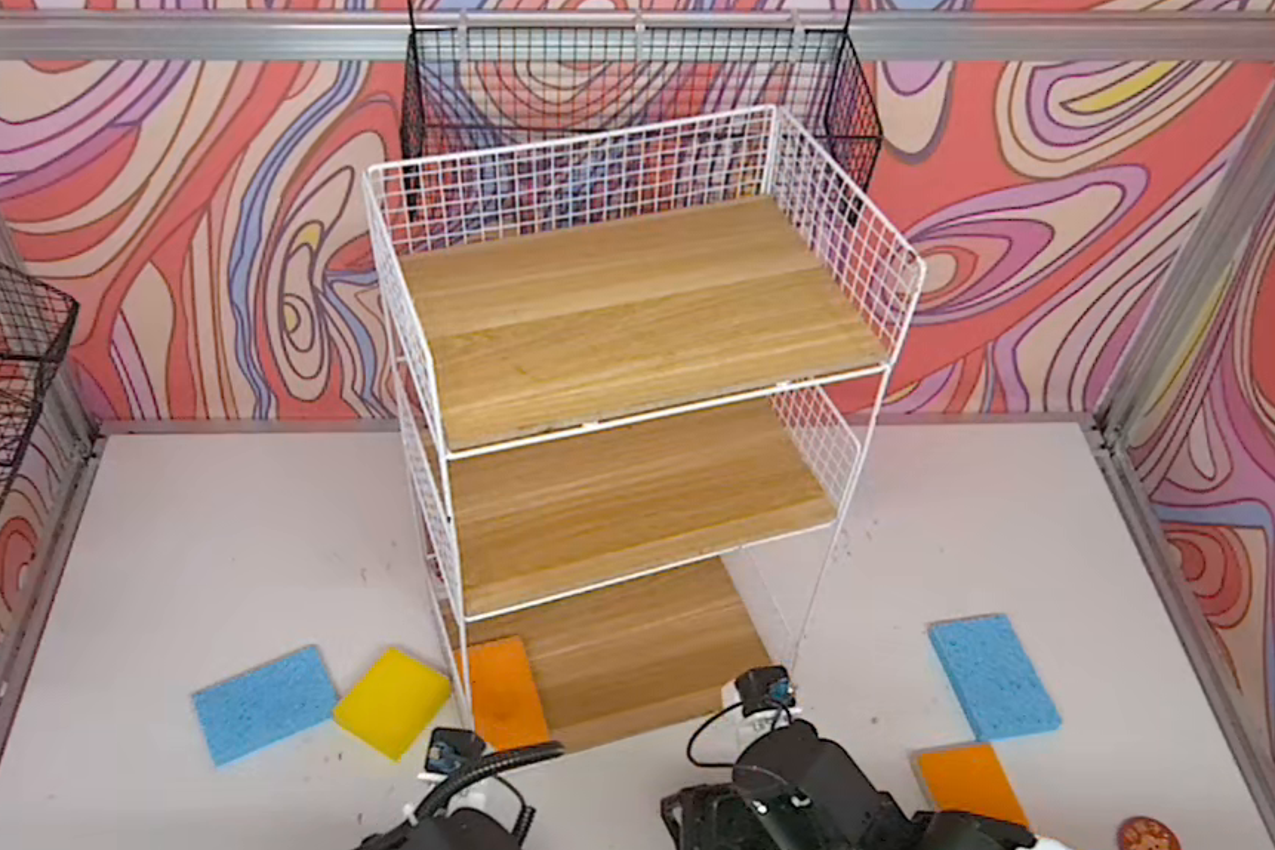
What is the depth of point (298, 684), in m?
0.999
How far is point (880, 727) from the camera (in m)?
0.996
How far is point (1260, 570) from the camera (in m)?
1.042
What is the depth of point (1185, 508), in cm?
118.2
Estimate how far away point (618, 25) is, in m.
0.910
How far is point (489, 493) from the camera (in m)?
0.842
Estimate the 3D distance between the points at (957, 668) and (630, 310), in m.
0.519
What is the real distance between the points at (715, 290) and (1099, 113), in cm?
53.3
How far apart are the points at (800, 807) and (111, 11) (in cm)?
84.5
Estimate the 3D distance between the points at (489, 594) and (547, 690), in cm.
23.9
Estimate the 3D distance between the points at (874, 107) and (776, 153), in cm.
28.6
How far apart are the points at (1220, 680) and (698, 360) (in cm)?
74.1
